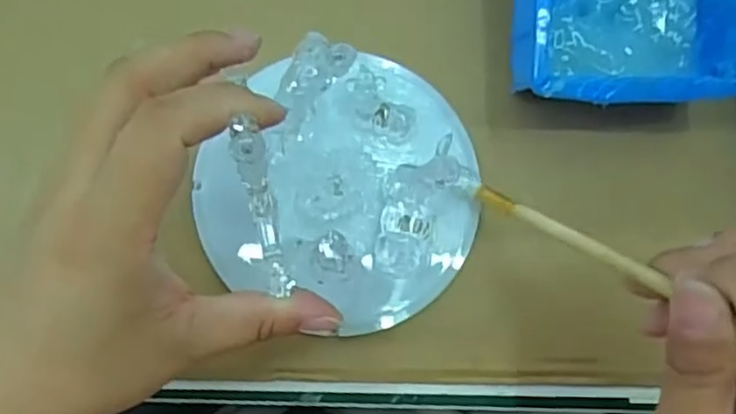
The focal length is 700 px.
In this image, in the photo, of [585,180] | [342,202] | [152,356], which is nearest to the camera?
[152,356]

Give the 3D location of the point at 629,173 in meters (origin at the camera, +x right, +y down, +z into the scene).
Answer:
(0.127, -0.016, 0.346)

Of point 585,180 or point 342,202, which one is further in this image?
point 585,180

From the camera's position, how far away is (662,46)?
0.334m

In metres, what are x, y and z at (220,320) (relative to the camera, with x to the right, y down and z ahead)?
(-0.049, 0.038, 0.229)

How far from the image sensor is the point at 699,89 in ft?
0.978

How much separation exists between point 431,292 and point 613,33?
147mm

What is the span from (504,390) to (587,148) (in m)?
0.123

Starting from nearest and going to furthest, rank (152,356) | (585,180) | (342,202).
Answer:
(152,356)
(342,202)
(585,180)

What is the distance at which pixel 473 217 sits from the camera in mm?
328

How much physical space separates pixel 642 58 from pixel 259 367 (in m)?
0.226

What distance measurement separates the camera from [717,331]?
0.644 feet

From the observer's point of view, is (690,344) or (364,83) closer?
(690,344)

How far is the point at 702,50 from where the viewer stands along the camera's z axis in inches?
12.95

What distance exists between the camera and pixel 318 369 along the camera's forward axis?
31.9 cm

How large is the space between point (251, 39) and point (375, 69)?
0.090 metres

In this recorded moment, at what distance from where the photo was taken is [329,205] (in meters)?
0.308

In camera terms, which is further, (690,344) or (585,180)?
(585,180)

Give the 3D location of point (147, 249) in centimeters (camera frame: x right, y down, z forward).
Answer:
(-6.6, 1.3, 20.6)

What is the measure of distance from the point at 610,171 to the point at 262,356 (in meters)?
0.188

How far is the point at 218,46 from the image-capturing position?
0.228m

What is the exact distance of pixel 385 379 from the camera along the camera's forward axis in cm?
32.7

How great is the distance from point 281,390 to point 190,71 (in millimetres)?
159
